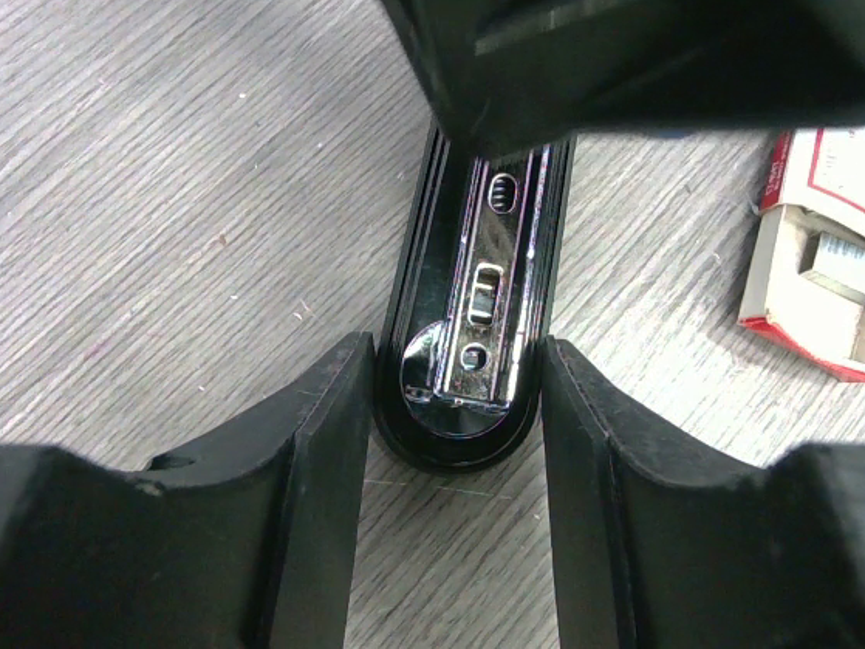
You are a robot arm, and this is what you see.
1. How far laterally do the gripper fingers have to travel to be aligned with the box @ <848, 183>? [mm] A rough figure will do. Tell me briefly.
About 104 mm to the right, I think.
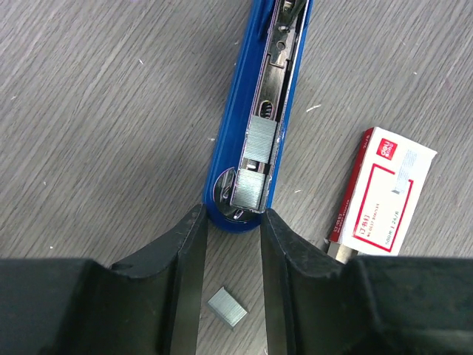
2. How far laterally do the gripper fingers have to travel to be aligned with the blue stapler @ <240, 185>? [mm] A rough figure will do. Tell me briefly.
About 4 mm to the right, I think.
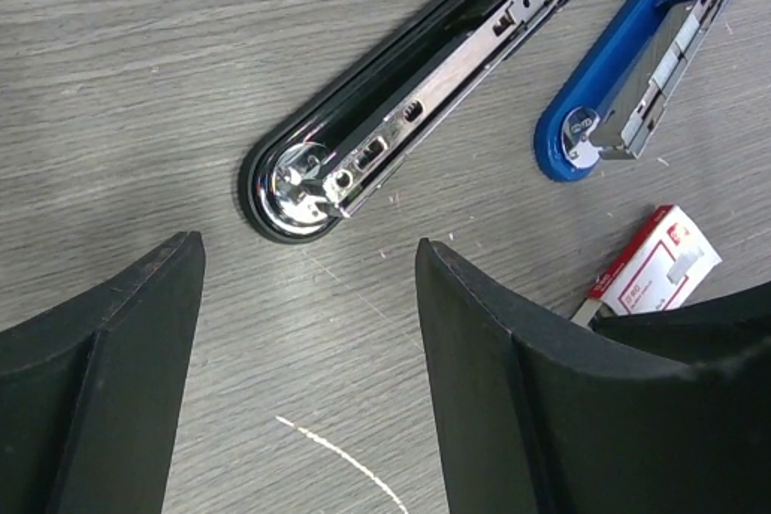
3. How far laterally do the gripper fingers have to travel to be aligned with the blue stapler @ <605, 114>? [mm] A rough figure will do. Tell me briefly.
About 131 mm to the right, I think.
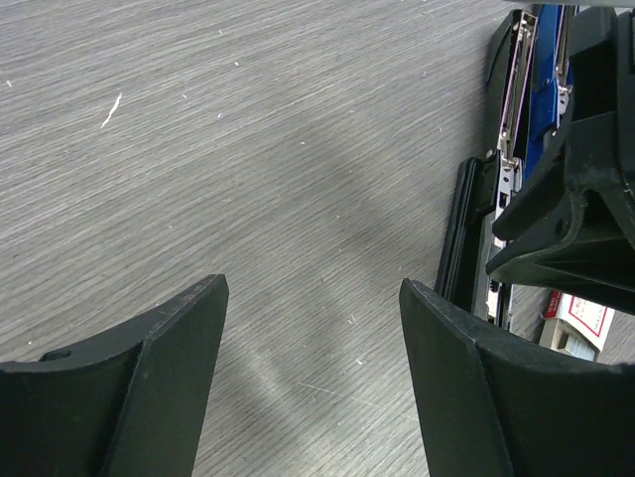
4. How far laterally do the gripper fingers have to travel to be aligned with the box @ <576, 322>? [mm] A rough figure will do. Tell me briefly.
About 160 mm to the right, I think.
